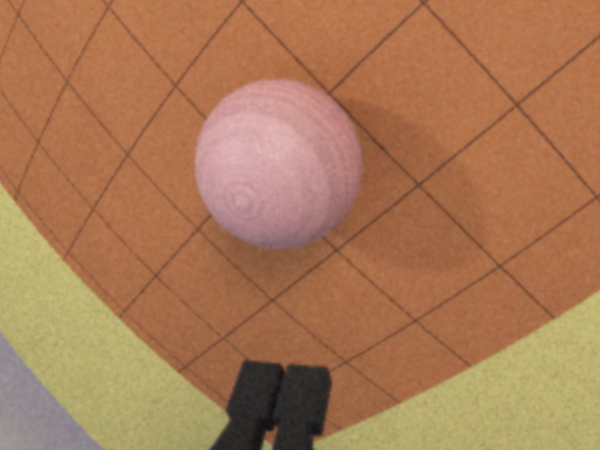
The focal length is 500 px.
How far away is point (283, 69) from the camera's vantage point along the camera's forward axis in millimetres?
202

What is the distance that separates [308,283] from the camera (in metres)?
0.26

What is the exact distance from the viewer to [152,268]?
293mm

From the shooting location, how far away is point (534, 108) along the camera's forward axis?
0.568 feet

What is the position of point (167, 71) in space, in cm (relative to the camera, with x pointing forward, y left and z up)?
(22.4, 6.4, 6.8)

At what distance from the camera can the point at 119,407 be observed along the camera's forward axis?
0.41 meters

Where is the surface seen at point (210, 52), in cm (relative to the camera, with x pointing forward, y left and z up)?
(21.1, 4.1, 7.3)

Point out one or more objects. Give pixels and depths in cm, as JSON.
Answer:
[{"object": "ball", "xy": [279, 164], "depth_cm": 15.7}]

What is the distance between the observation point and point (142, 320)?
32.4 cm

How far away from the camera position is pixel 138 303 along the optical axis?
0.32 meters

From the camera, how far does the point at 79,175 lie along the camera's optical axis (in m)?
0.28
